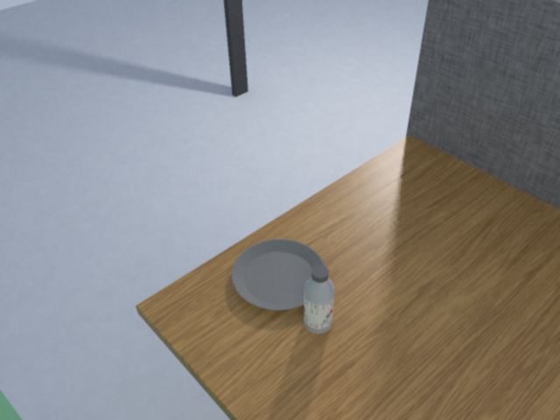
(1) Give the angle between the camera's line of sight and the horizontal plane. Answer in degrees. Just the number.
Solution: 42
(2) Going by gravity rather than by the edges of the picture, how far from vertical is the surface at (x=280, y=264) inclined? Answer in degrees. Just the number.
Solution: 90
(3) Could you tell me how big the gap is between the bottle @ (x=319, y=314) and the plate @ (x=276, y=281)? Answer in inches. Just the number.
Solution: 0.4
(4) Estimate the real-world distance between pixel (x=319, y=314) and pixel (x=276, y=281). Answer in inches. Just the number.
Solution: 6.3
